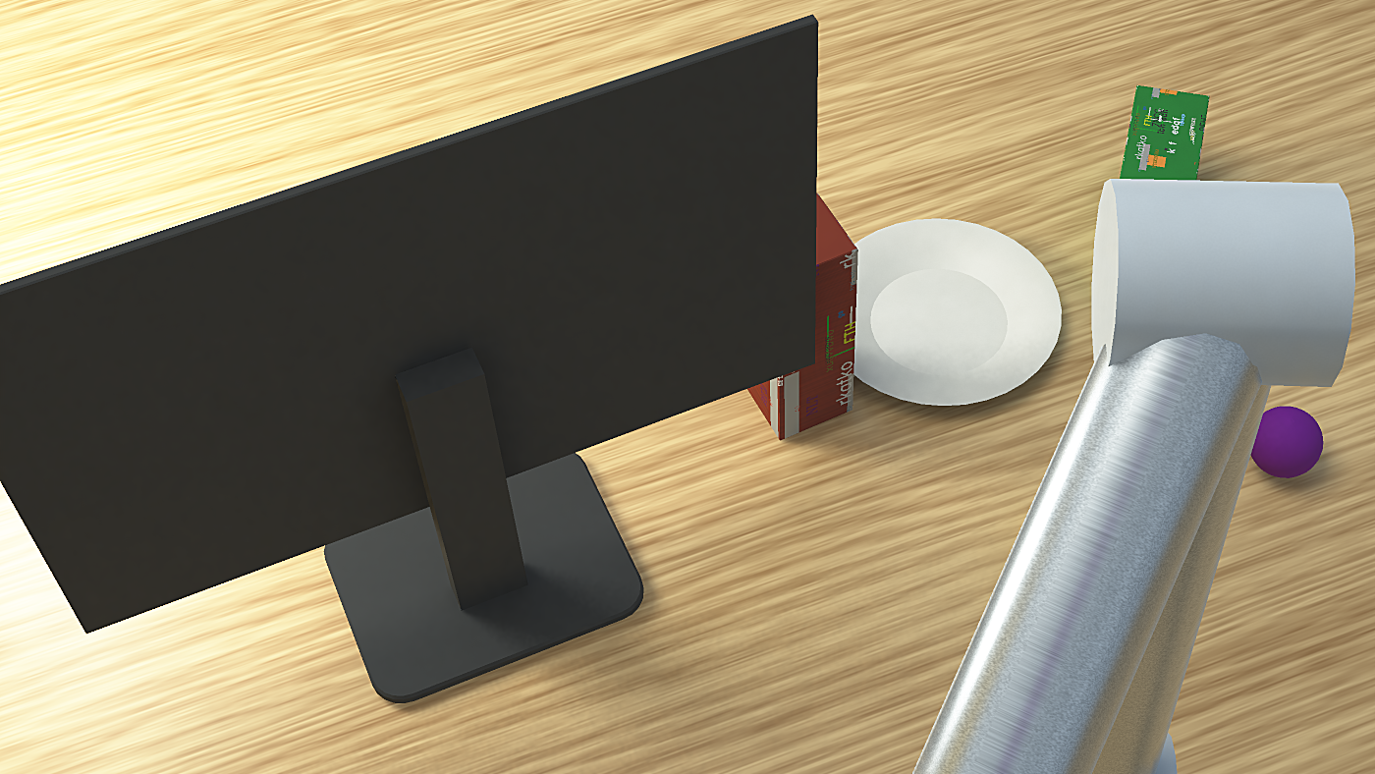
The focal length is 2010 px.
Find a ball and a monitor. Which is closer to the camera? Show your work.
Ball: pixel (1287, 442), depth ~ 155.7 cm
Monitor: pixel (422, 362), depth ~ 135.1 cm
Depths: 135.1 < 155.7
Closer: monitor
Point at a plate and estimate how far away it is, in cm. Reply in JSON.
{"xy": [951, 312], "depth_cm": 170.9}
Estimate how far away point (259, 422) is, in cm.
132.9
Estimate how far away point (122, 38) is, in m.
1.965
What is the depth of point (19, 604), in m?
1.580
